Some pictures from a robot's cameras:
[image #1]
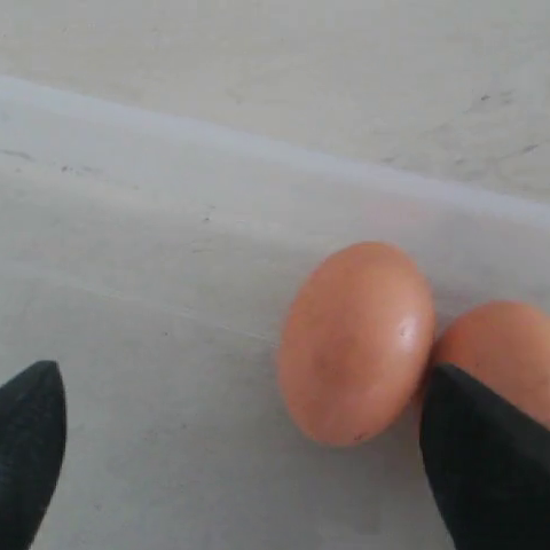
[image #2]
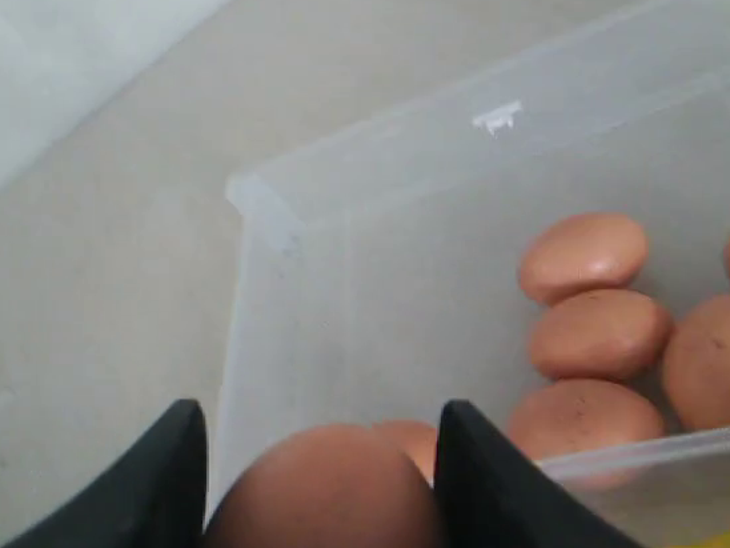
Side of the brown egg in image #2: right.
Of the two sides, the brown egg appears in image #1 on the right.
